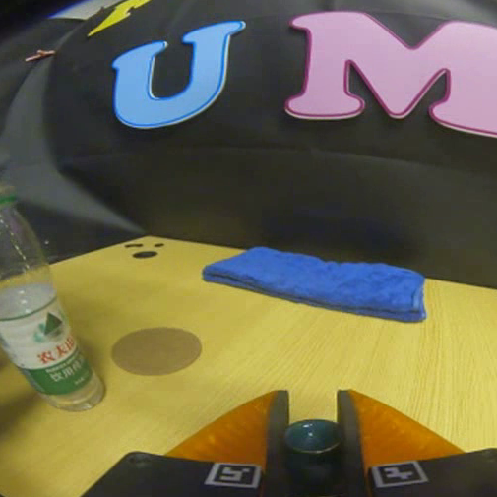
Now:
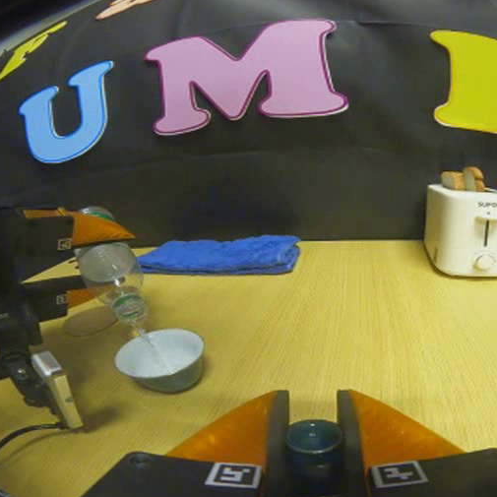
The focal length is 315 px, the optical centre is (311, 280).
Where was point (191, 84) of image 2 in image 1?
[348, 63]
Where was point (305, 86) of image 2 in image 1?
[489, 98]
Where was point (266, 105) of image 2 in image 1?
[438, 110]
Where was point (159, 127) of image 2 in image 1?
[293, 106]
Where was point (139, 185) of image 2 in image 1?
[252, 171]
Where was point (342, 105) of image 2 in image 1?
out of view
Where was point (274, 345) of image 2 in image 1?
hidden
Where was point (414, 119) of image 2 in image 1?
out of view
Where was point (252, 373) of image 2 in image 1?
hidden
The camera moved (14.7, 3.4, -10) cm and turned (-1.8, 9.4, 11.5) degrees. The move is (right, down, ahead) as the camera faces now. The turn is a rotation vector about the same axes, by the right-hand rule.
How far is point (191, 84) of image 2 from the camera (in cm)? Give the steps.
Same point in image 1: (348, 63)
Lens distortion: too large to triangulate
Depth ≈ 45.8 cm
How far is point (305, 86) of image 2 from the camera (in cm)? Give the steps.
Same point in image 1: (489, 98)
Lens distortion: too large to triangulate
Depth ≈ 46.2 cm
